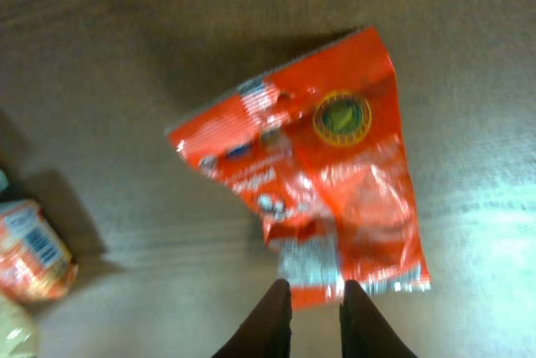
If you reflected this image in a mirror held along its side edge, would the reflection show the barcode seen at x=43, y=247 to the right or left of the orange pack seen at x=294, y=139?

right

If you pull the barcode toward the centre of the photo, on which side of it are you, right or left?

right

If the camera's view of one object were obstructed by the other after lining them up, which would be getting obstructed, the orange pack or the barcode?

the barcode

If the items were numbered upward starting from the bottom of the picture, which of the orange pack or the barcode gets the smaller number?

the barcode

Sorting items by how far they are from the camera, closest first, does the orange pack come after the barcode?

no

